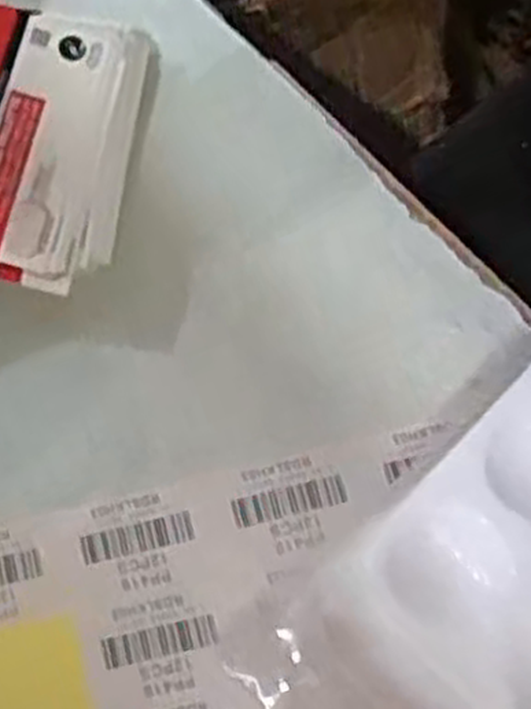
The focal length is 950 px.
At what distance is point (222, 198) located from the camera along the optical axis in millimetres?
404

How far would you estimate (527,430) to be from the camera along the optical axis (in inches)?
11.01

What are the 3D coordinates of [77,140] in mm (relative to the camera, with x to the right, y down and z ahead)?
(-72, -81, 368)

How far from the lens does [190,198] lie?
1.320 feet

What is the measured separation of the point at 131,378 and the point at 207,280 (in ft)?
0.17

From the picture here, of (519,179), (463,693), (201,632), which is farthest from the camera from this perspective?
(519,179)

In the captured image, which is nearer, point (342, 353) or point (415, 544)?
point (415, 544)

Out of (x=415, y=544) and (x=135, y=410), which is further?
(x=135, y=410)

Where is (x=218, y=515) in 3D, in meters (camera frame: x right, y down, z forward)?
(-0.018, 0.062, 0.362)

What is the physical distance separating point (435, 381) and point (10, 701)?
0.666 ft

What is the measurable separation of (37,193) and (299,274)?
0.11 meters

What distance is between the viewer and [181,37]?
432mm

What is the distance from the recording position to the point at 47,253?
1.163 ft

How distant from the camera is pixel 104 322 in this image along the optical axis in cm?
38.2

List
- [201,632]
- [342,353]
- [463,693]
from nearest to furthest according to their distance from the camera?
[463,693], [201,632], [342,353]

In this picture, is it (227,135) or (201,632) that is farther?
(227,135)

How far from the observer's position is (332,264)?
0.40m

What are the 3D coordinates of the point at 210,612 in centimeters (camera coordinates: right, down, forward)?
(-2.0, 9.7, 35.1)

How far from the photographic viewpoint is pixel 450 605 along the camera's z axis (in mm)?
262

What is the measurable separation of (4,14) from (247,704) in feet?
0.91

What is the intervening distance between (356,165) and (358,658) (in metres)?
0.21

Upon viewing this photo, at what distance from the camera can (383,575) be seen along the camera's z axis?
265 millimetres

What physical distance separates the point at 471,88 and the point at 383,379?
0.61 meters
